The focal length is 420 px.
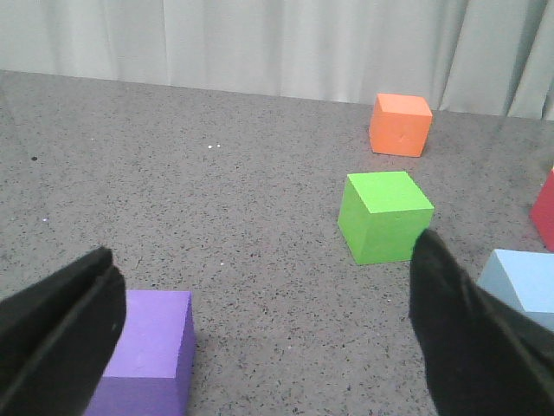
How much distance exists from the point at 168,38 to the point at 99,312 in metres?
0.642

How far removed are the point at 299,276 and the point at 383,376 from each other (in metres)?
0.106

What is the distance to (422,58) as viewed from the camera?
0.648 m

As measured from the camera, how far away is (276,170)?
0.512 m

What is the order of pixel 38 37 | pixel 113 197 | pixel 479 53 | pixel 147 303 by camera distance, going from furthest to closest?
pixel 38 37 > pixel 479 53 > pixel 113 197 > pixel 147 303

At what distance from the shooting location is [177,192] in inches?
18.19

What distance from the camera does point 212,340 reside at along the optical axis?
318 millimetres

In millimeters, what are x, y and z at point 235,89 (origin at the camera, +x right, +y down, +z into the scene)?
(-69, -162, 697)

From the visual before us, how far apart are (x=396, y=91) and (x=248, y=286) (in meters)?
0.452

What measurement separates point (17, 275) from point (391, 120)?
0.429 meters

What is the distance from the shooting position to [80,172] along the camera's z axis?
1.580 ft

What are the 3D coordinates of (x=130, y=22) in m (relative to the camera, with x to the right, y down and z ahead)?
(-0.224, -0.252, 0.651)

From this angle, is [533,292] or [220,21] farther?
[220,21]

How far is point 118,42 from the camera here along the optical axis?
2.192 feet

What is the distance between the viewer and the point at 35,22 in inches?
26.03

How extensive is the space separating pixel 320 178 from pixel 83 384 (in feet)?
1.422

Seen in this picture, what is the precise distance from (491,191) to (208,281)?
349mm

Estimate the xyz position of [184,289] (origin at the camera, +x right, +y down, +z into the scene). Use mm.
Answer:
(-77, 84, 355)

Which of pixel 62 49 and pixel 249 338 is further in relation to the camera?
pixel 62 49

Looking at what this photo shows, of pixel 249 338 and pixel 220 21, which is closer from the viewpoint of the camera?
pixel 249 338

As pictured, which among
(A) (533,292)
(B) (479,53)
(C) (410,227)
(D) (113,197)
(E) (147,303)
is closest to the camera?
(E) (147,303)

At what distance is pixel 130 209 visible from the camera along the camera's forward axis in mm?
435

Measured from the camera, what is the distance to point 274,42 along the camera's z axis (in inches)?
25.78
